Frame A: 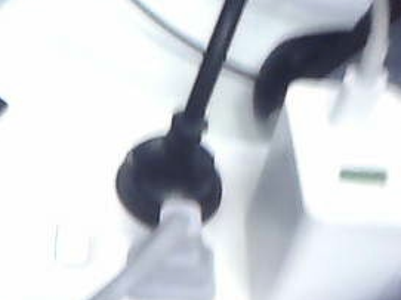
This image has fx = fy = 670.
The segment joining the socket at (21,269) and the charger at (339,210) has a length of 10 cm.
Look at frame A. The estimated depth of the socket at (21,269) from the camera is 21 cm.
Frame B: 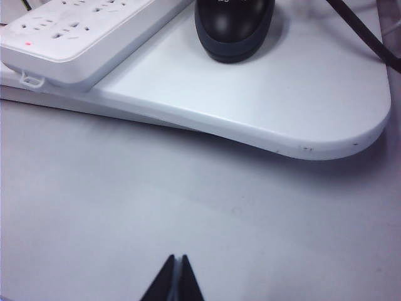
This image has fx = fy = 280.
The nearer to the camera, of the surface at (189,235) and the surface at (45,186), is the surface at (189,235).
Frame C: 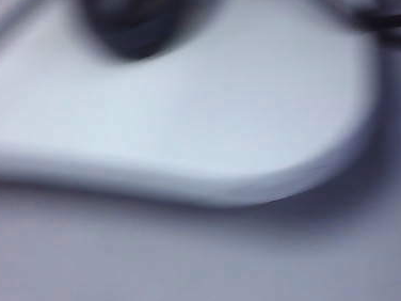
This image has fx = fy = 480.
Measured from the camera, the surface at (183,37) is 23 cm away.
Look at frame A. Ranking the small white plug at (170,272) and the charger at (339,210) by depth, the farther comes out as the small white plug.
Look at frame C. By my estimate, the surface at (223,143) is 18 cm from the camera.
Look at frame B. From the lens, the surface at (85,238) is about 19 cm away.
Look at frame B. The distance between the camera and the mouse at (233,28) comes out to 20 cm.
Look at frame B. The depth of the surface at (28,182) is 22 cm.
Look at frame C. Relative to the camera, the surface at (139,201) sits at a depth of 24 cm.
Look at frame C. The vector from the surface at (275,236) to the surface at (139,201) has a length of 7 cm.
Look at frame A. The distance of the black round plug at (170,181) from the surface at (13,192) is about 6 cm.
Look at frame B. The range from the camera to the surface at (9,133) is 26 cm.
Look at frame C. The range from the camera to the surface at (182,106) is 20 cm.
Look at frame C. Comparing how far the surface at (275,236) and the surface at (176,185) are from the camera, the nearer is the surface at (176,185).
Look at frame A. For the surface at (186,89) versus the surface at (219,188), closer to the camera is the surface at (219,188).
